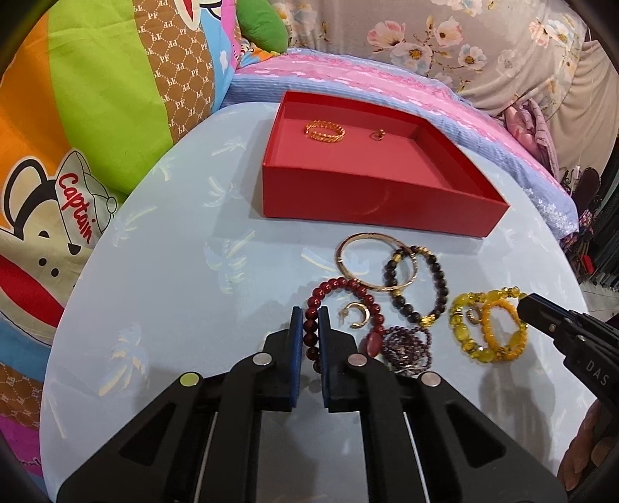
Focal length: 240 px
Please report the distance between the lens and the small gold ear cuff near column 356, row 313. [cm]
15.1 centimeters
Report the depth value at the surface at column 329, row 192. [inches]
6.8 inches
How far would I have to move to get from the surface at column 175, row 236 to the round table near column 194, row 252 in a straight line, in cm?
2.4 centimeters
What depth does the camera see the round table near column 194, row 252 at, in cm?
16.2 centimeters
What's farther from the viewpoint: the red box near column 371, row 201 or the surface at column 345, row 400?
the red box near column 371, row 201
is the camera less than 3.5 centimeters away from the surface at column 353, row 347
no
